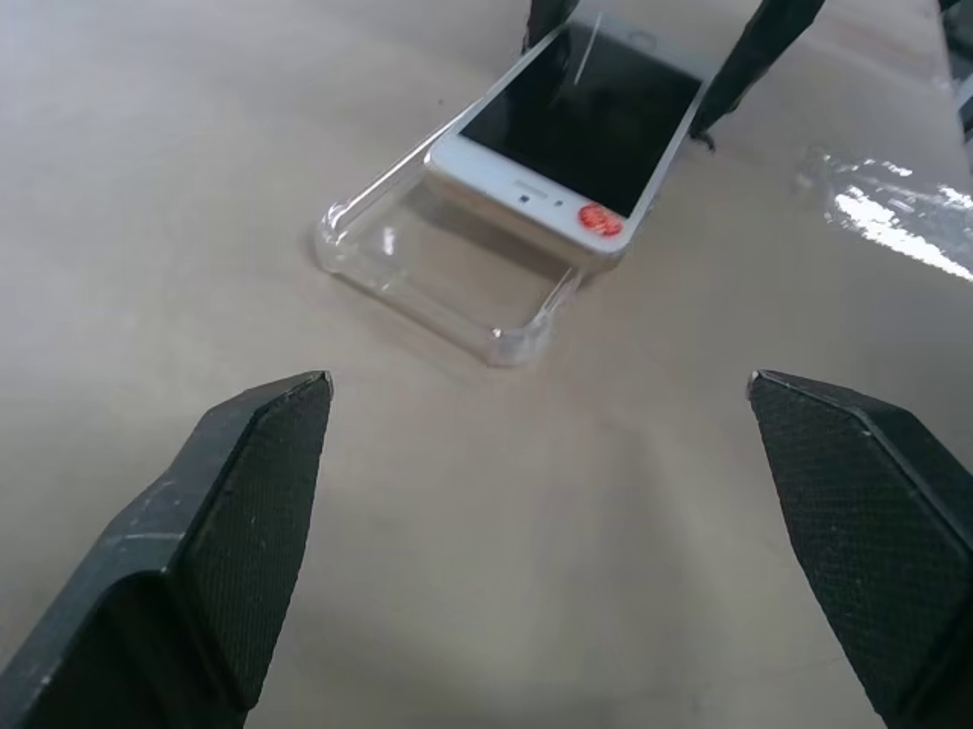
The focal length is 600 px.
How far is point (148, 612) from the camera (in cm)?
5.4
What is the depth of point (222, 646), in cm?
6.1
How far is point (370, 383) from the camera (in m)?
0.12
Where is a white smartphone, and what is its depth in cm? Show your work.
Pixel: (593, 167)
Edges: (496, 86), (663, 177)
Size in the image = √((663 − 496)² + (177 − 86)²) = 190 px
Actual size ≈ 5.4 cm
Depth = focal length × actual size / size in the image = 600 × 5.4 / 190 = 17.1 cm
